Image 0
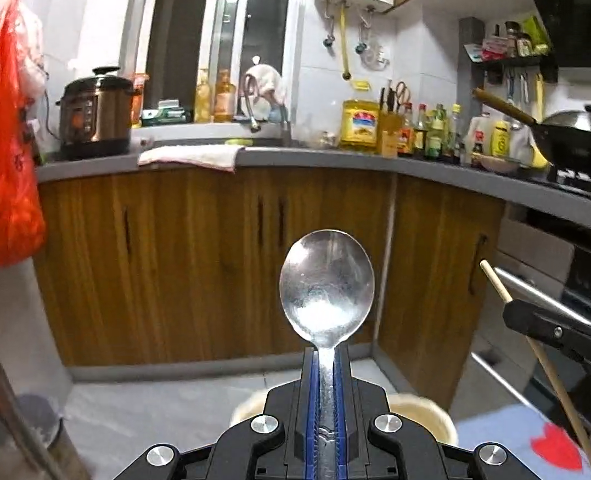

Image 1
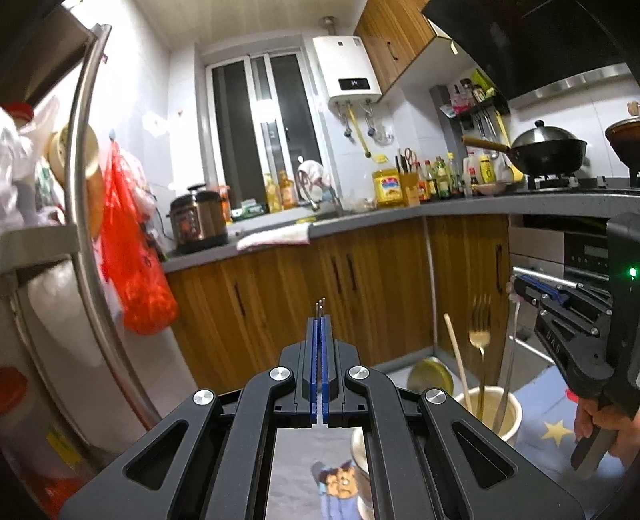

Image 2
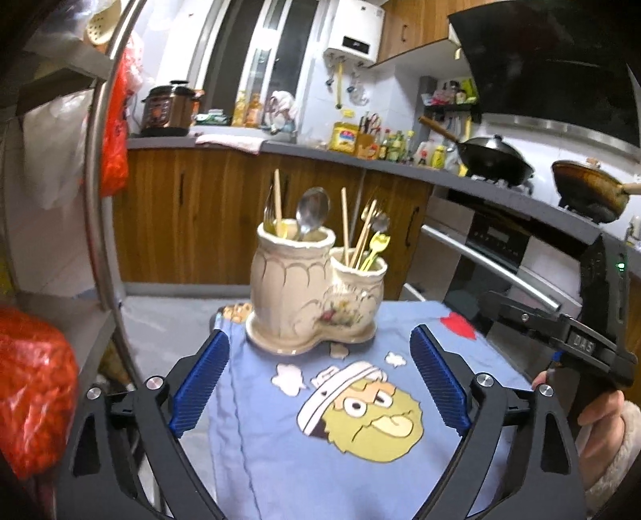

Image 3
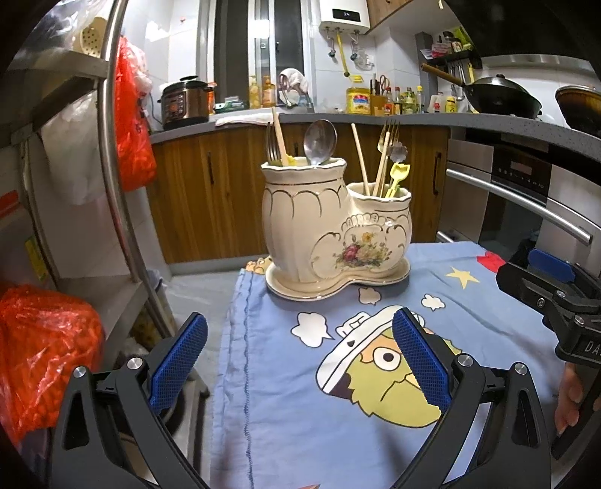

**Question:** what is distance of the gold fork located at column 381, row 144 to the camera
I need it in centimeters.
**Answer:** 28.7

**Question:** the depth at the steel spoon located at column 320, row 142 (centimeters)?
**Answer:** 23.1

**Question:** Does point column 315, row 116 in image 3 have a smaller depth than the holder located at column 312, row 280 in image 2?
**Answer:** no

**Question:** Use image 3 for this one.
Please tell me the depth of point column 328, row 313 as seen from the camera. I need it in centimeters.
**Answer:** 24.2

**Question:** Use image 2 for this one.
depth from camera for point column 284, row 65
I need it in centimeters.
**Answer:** 134.2

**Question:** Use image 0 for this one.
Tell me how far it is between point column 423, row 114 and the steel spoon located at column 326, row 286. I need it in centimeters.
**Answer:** 131.6

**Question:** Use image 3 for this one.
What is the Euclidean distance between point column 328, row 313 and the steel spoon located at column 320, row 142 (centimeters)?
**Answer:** 18.5

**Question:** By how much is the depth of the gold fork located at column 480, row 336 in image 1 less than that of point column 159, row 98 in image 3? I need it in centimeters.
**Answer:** 72.9

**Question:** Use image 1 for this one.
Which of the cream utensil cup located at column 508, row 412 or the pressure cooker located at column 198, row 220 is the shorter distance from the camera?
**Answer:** cream utensil cup

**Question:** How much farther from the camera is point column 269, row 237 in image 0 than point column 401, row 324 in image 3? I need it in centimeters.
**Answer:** 92.4

